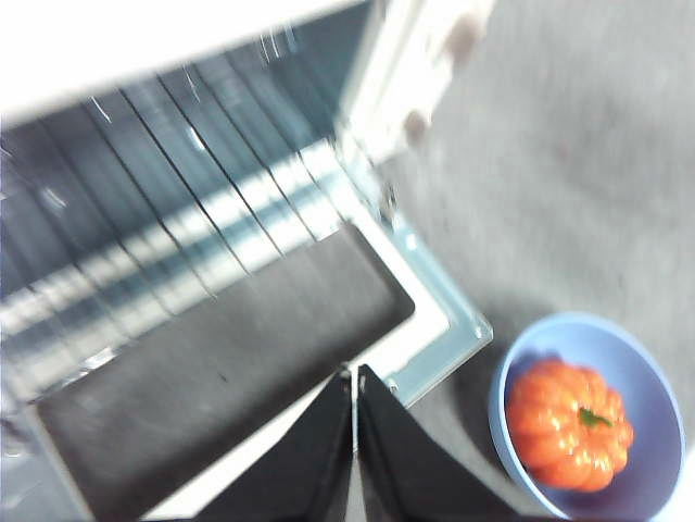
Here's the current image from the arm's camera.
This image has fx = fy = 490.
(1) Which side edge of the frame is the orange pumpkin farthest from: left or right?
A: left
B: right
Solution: A
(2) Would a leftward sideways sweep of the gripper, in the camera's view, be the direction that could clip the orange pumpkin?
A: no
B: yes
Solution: A
